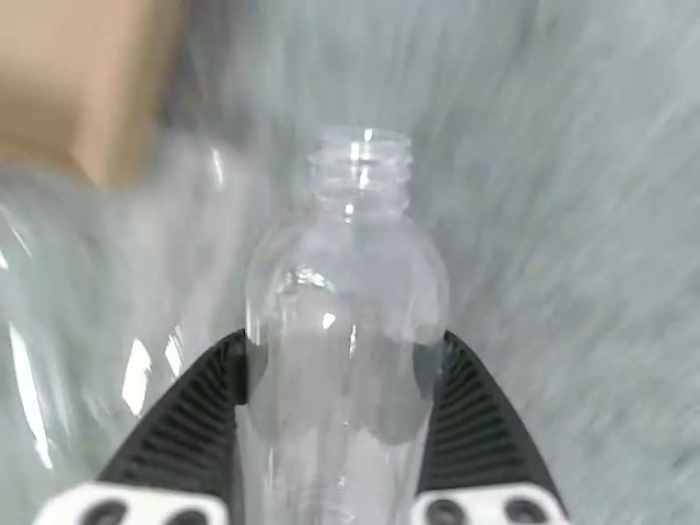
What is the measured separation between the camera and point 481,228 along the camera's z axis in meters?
0.23

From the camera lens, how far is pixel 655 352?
256 millimetres

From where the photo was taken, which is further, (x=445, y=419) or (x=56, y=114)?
(x=56, y=114)

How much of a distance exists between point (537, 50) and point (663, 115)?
75mm

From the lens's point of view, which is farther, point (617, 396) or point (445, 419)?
point (617, 396)

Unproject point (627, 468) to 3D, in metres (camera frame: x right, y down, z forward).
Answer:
(0.139, 0.107, 0.258)

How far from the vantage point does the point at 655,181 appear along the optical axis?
0.807 ft

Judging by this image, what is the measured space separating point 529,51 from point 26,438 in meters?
0.26

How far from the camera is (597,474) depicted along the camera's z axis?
0.25m

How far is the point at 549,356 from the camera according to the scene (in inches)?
9.53

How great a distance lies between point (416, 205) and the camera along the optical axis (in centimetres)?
21.8

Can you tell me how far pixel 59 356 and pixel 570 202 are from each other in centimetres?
22.9

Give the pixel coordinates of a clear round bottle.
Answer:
(349, 261)

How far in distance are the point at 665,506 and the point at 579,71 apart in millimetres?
232

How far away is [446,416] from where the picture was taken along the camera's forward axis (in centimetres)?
10.2

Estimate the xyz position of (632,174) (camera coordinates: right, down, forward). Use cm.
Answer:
(13.3, -4.3, 24.2)

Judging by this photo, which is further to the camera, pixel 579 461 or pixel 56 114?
pixel 579 461

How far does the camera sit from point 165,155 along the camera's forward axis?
0.627ft
